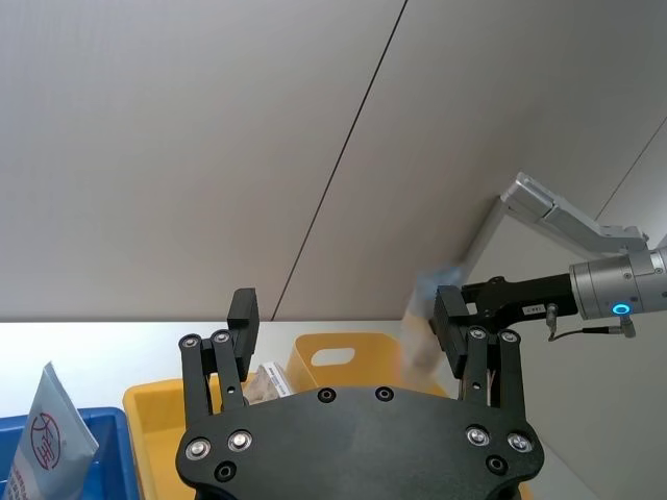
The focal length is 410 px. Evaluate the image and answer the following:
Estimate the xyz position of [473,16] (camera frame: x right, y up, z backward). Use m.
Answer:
(0.243, 0.403, -0.699)

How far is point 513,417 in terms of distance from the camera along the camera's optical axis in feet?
0.385

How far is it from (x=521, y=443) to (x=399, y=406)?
34 millimetres

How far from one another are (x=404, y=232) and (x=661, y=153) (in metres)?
1.165

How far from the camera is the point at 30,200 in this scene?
0.488 m

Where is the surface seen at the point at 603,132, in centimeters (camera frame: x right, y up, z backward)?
(79.1, 34.3, -118.4)

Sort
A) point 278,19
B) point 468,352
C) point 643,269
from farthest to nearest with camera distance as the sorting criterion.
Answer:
point 278,19 > point 643,269 > point 468,352

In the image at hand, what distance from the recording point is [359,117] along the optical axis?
688 millimetres

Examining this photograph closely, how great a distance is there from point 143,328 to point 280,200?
0.297 metres

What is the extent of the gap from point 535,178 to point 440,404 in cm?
113.4

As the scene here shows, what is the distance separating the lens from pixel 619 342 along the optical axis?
77.4cm

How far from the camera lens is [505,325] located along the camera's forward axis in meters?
0.428

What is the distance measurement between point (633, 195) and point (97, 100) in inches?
68.48

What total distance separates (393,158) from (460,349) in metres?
0.659

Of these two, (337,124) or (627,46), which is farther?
(627,46)

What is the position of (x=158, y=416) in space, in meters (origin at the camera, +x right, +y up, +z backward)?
(-0.210, -0.200, -0.493)

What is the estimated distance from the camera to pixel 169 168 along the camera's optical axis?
56.5 cm

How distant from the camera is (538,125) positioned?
3.202ft

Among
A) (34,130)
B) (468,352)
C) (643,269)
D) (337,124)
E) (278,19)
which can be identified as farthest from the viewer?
(337,124)

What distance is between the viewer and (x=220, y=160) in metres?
0.600

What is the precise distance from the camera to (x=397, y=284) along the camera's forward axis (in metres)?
1.011

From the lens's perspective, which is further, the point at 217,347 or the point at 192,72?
the point at 192,72
